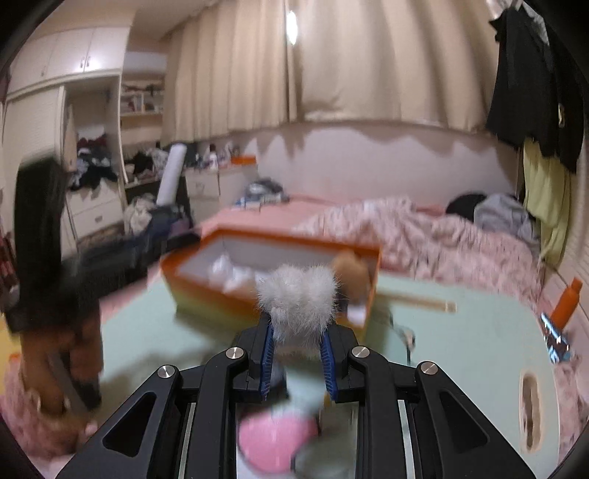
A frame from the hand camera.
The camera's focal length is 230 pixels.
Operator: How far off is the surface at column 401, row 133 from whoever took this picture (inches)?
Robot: 43.5in.
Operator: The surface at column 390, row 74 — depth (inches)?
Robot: 36.7in.
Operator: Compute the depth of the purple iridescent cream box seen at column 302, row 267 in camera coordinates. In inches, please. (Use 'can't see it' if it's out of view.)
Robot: can't see it
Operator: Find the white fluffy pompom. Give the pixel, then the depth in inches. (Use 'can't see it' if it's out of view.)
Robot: column 298, row 300, 3.9in
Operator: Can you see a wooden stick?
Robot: Yep.
